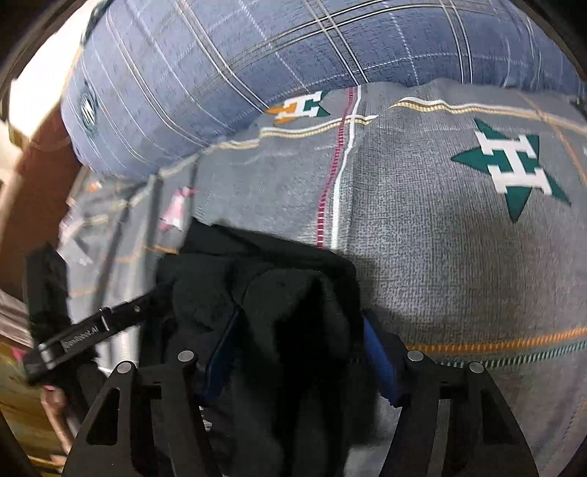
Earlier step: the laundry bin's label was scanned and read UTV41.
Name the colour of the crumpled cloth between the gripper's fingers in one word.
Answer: Black
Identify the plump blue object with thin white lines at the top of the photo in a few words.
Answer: A blue plaid pillow
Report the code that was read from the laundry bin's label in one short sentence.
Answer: The laundry bin's label read UTV41.
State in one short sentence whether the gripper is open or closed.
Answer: The gripper is open.
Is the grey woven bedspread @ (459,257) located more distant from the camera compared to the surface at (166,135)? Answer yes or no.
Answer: No.
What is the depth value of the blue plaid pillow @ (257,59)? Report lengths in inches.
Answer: It's about 8.7 inches away.
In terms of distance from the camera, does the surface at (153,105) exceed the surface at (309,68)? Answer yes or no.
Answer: Yes.
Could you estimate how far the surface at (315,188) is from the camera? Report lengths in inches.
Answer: Roughly 7.0 inches.
